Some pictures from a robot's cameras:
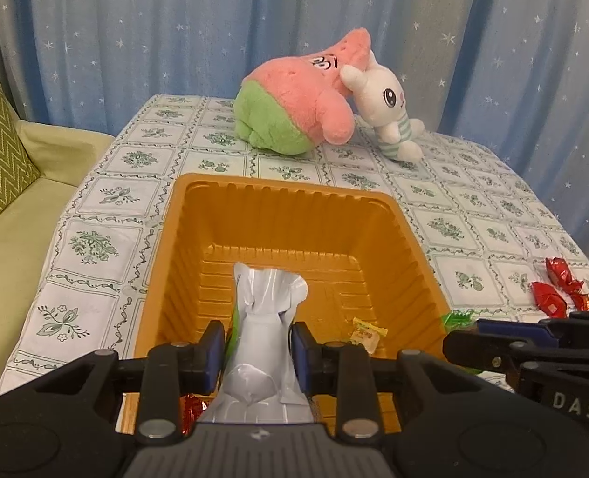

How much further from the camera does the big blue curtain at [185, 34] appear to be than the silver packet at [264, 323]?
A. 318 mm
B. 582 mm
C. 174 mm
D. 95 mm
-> B
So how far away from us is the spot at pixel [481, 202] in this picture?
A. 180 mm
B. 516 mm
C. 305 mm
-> B
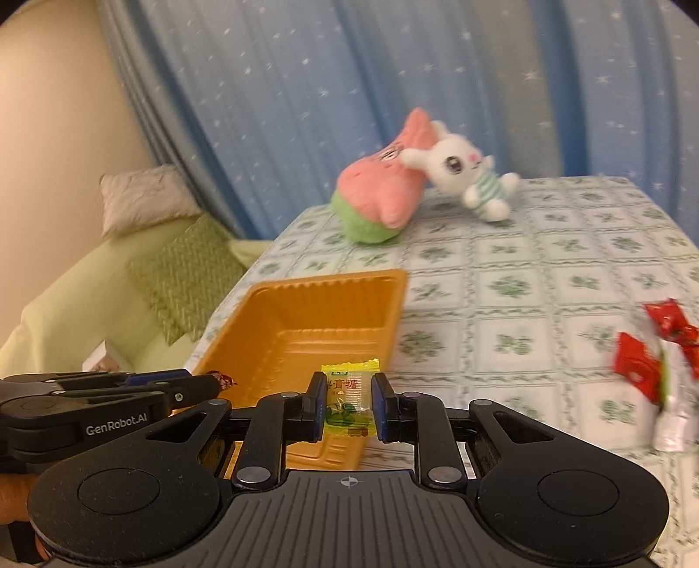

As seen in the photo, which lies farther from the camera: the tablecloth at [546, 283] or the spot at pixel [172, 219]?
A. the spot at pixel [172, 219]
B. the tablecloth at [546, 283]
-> A
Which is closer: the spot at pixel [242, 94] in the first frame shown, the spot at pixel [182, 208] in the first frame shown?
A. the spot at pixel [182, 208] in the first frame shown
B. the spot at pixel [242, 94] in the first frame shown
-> A
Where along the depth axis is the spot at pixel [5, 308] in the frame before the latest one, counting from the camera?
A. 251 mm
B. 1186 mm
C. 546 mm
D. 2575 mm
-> C
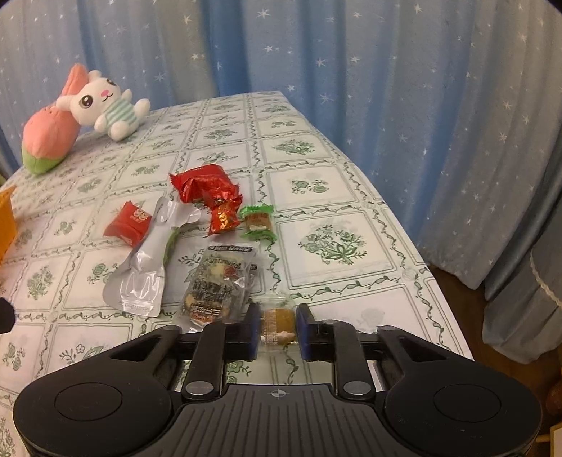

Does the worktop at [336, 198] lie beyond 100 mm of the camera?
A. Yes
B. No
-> A
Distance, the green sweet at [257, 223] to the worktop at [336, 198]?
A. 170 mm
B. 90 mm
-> B
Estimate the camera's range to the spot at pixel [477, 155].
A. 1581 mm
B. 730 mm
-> B
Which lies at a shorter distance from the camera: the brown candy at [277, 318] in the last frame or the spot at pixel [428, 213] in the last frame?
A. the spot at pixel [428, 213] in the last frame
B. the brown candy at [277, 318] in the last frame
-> B
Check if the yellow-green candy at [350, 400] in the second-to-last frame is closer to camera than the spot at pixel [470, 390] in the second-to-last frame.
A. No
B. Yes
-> B
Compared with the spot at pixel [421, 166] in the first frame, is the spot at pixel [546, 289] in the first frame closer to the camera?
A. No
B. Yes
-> B
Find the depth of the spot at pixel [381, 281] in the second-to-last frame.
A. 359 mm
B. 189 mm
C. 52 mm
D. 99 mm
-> A
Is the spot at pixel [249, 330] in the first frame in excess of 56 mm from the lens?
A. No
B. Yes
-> B
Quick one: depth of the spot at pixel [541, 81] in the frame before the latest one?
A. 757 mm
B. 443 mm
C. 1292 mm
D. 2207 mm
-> B
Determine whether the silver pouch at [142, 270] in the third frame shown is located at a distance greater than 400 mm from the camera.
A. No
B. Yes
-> A
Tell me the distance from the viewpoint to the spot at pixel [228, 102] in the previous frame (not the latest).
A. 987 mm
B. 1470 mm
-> A
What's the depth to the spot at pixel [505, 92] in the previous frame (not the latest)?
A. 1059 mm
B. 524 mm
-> B
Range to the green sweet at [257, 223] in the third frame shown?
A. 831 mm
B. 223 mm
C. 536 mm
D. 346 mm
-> B
